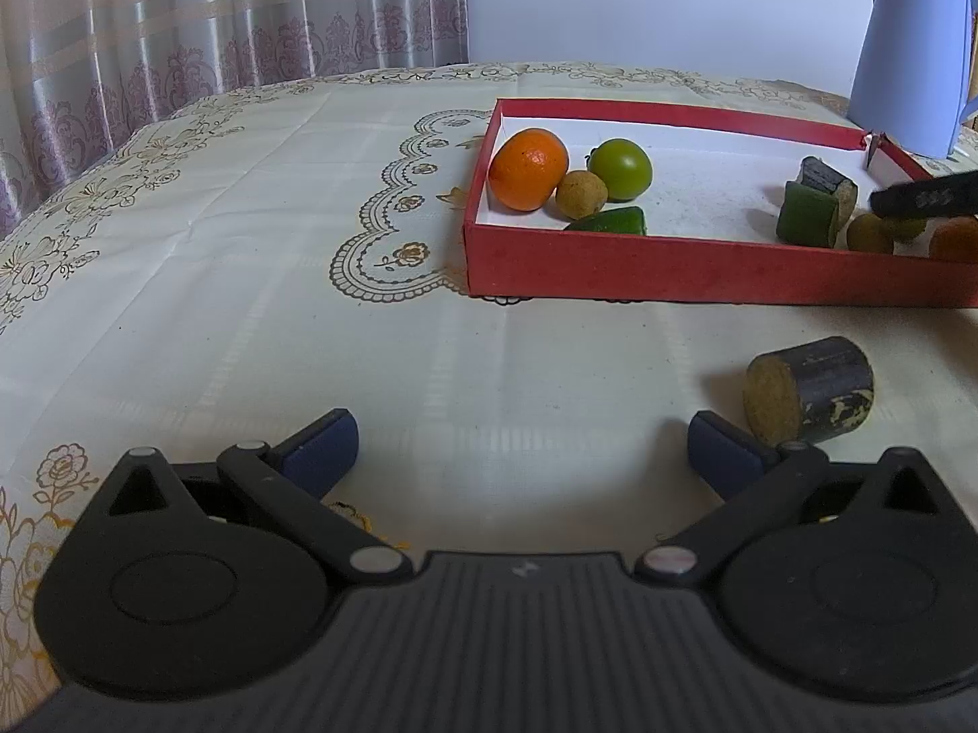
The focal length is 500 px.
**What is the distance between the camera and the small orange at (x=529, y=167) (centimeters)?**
approximately 24.5 cm

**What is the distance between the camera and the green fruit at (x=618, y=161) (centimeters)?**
approximately 26.3 cm

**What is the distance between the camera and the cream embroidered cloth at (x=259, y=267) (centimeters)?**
approximately 23.2 cm

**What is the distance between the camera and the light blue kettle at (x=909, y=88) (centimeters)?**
approximately 41.5 cm

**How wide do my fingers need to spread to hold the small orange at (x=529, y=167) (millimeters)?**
approximately 34 mm

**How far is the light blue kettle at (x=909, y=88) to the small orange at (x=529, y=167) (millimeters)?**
approximately 504 mm

